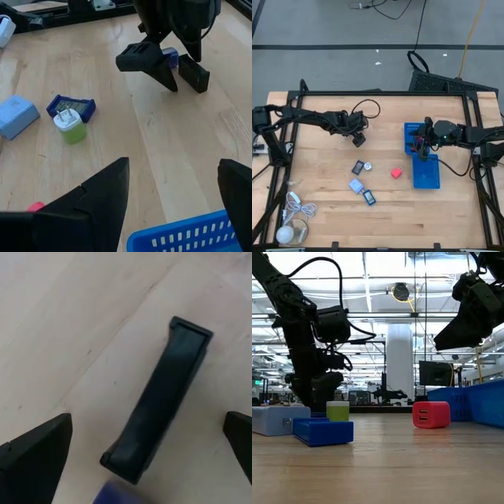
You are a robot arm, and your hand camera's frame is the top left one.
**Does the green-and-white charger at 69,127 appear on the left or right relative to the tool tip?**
Left, as far as I can tell.

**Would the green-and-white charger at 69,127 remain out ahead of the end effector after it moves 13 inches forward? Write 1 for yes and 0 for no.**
0

